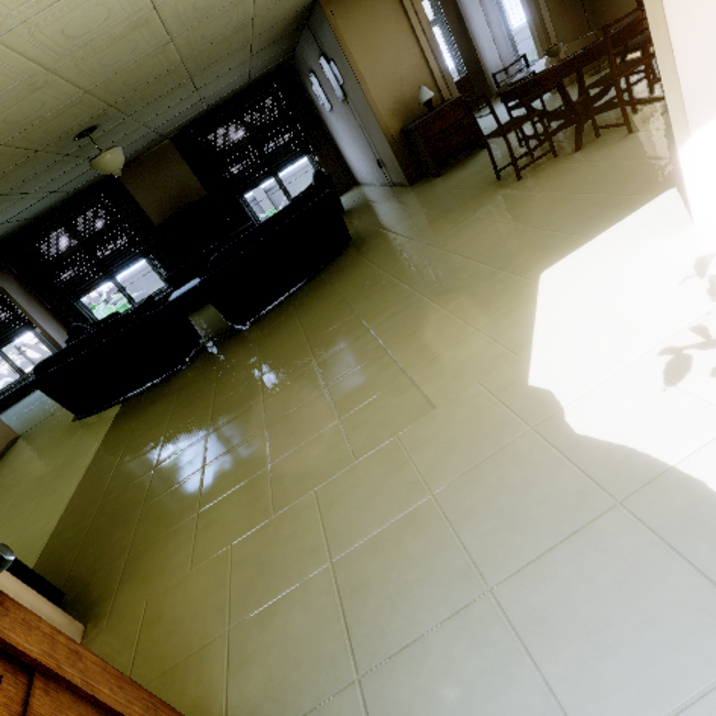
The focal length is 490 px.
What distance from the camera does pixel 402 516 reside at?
6.49 feet

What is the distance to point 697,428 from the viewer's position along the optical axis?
5.13ft

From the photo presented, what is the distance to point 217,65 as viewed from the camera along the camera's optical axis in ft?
23.7

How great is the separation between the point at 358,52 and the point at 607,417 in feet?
23.4

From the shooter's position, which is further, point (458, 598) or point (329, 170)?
point (329, 170)

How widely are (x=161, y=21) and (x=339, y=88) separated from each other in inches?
164

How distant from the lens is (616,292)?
2456 mm

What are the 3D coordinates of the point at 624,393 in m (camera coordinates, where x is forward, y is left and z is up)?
(1.87, -1.06, -0.14)

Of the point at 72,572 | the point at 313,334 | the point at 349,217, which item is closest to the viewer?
the point at 72,572

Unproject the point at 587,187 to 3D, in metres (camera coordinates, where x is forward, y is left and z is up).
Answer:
(3.84, -1.86, 1.37)

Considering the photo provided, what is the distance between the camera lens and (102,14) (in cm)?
378

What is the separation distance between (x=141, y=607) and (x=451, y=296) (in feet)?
8.74

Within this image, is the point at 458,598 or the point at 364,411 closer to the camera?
the point at 458,598

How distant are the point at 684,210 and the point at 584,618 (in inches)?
99.0

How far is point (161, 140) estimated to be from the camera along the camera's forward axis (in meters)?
10.3

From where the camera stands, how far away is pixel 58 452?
19.2 feet

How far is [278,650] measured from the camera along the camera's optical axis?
1770 mm

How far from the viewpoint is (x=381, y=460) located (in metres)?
2.37

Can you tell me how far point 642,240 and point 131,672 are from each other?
11.1 ft

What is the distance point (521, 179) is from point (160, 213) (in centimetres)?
845

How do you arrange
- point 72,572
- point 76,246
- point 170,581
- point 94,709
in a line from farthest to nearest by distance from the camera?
point 76,246
point 72,572
point 170,581
point 94,709

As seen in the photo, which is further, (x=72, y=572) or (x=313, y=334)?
(x=313, y=334)

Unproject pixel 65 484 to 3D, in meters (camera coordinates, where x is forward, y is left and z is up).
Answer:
(4.71, 2.73, -1.20)
